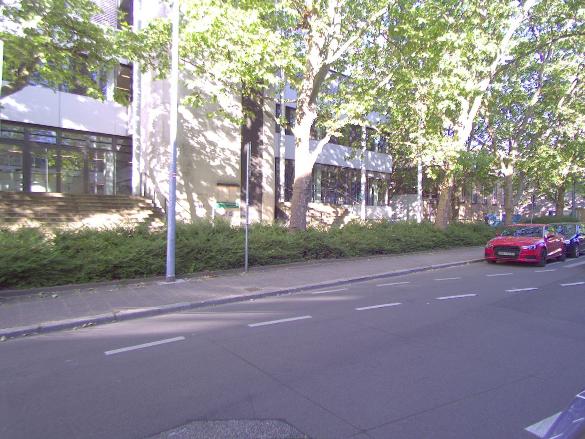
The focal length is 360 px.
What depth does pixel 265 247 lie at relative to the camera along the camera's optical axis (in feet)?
33.8

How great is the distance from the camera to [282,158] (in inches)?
843

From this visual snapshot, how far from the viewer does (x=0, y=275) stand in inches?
253

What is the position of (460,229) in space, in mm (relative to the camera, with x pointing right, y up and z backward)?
(8072, -446, -17299)

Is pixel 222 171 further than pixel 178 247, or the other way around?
pixel 222 171

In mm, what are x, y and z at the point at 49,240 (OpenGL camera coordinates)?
(-5249, -447, -7920)

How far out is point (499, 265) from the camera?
11969mm

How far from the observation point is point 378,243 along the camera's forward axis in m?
13.2

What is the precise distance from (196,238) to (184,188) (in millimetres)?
7656

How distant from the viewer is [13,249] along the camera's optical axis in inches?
268

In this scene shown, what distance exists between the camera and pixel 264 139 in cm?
1943

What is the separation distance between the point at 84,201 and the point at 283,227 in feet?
26.9

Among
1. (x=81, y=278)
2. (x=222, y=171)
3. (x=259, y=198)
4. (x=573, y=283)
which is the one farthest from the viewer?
(x=259, y=198)

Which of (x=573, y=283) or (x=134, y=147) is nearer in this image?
(x=573, y=283)

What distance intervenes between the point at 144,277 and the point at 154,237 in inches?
64.8

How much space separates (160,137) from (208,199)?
3444mm

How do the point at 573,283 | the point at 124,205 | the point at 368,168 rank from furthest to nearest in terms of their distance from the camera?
1. the point at 368,168
2. the point at 124,205
3. the point at 573,283

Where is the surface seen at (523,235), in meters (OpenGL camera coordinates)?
(7.96, -0.54, -12.43)

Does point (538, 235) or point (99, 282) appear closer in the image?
point (99, 282)

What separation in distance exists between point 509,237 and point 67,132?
23.6 m

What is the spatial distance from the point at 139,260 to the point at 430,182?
43630 millimetres

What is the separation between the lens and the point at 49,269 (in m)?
6.95

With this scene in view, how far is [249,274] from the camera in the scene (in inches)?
350
